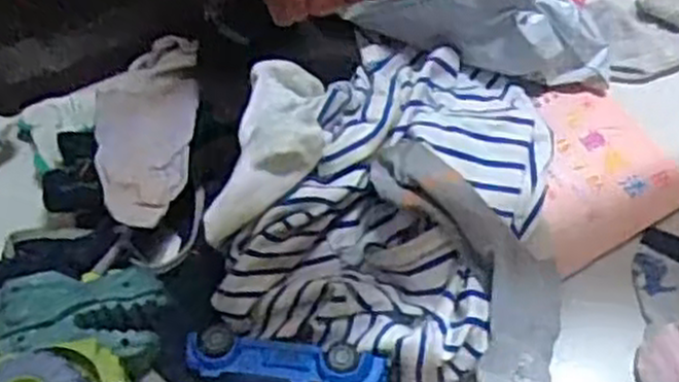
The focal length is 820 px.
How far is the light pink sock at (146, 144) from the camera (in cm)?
58.4
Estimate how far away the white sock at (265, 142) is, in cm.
53.9
